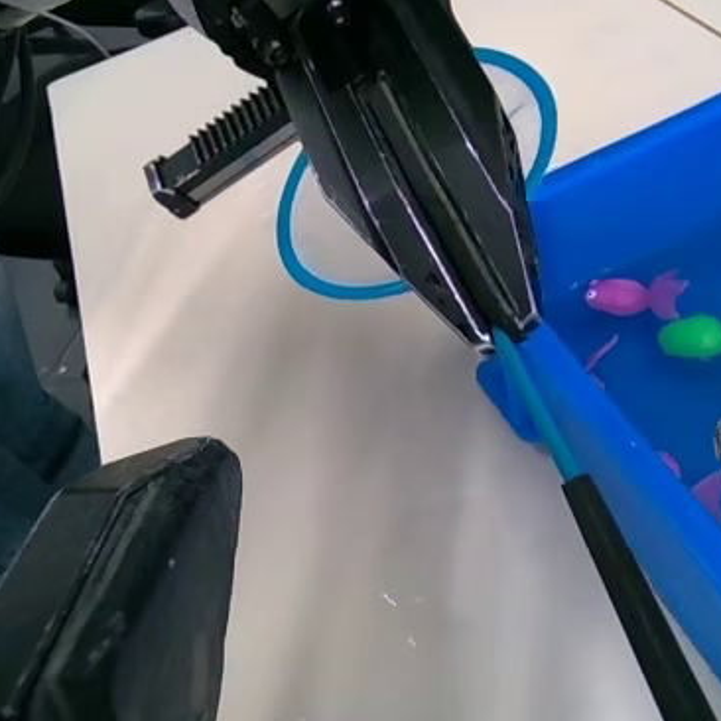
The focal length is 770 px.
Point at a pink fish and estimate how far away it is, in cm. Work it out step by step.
Pixel: (613, 296)
Opposite edges: (586, 295), (678, 295)
Span in the image = 678 - 586 = 92 px
Actual span ≈ 3.4 cm
Depth = focal length × actual span / span in the image = 770 × 3.4 / 92 = 28.5 cm
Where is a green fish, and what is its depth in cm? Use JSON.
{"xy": [696, 339], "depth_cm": 25.6}
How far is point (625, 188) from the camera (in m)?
0.26
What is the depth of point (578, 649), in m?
0.23
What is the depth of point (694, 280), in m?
0.28
